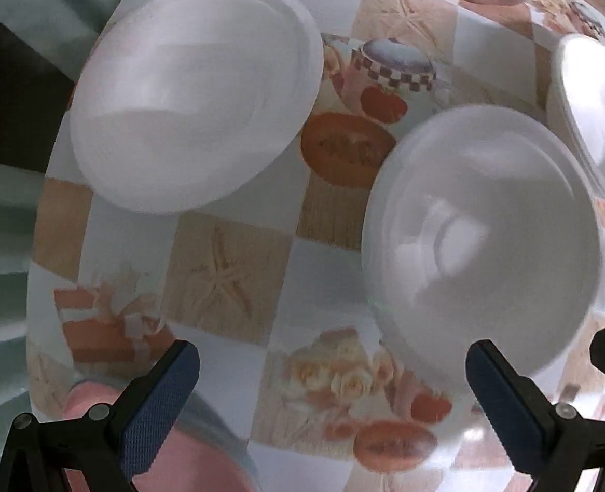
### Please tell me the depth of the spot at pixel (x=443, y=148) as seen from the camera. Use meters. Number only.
0.138

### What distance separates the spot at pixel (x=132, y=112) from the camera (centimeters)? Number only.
15.3

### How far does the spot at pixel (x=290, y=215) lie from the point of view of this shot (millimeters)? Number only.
161

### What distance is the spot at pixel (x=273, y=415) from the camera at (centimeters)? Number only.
15.8

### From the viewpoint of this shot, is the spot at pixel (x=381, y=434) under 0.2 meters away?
Yep.

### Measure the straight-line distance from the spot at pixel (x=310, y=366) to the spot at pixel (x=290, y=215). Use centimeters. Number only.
7.8

